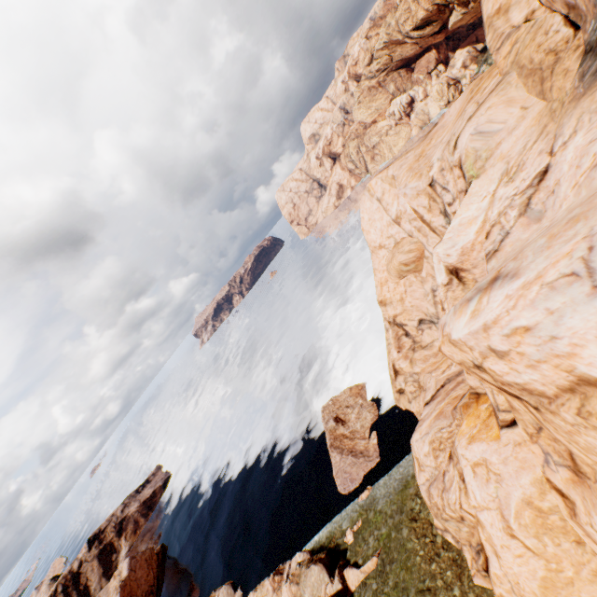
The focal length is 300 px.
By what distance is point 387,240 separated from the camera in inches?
1246

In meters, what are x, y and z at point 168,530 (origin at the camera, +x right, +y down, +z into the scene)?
(-28.28, 50.38, 64.88)

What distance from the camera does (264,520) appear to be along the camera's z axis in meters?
41.7

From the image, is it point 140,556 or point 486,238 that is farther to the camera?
point 140,556

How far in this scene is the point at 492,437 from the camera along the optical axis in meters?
15.2

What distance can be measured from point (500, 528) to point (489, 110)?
67.1ft

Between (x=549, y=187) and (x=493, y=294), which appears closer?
(x=493, y=294)

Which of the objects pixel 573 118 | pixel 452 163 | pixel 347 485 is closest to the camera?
pixel 573 118

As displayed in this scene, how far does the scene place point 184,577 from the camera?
48.5 meters

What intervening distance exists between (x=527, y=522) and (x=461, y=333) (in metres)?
11.5

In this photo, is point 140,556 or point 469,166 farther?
point 140,556

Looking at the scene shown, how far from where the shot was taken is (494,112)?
49.1ft

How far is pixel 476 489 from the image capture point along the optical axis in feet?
51.0

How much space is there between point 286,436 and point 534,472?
4299cm

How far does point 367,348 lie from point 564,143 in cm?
4030

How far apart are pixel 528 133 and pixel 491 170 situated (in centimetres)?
187

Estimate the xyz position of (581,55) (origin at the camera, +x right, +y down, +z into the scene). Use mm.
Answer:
(10788, -9260, 11375)

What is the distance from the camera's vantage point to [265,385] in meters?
73.3

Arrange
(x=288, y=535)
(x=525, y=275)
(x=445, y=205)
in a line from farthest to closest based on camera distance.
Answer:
1. (x=288, y=535)
2. (x=445, y=205)
3. (x=525, y=275)

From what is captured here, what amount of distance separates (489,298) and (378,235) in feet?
84.7

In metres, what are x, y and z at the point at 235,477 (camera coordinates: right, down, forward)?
(-11.81, 33.51, 56.00)

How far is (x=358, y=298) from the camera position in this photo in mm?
62812

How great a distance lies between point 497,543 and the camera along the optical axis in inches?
572
